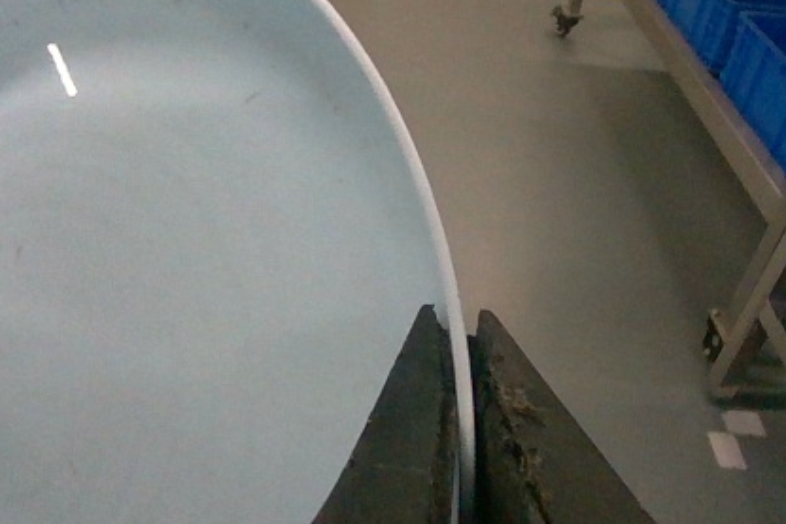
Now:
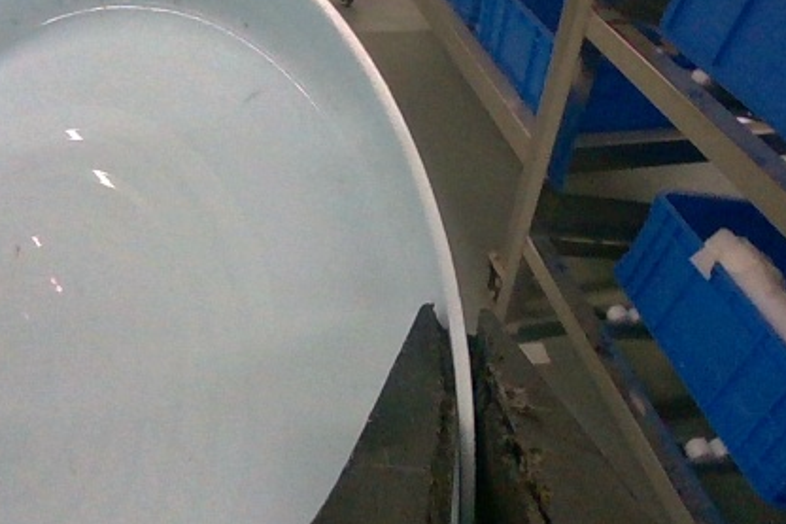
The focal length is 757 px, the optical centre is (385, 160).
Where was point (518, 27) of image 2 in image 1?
[777, 80]
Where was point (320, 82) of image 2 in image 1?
moved
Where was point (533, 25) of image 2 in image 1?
out of view
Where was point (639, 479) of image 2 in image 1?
out of view
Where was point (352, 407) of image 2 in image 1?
moved
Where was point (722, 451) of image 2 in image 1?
out of view
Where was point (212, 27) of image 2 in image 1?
moved
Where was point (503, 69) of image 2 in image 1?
[751, 121]
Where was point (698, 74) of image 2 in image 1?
out of view
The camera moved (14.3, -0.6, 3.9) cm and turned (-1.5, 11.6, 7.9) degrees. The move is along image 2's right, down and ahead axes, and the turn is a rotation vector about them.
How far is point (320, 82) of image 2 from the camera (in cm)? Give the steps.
Match in image 1: it moved, so can't triangulate
Depth by eye ~ 11.9 cm
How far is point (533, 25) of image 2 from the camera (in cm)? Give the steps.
Match in image 1: out of view, so can't triangulate
Depth by eye ~ 133.8 cm
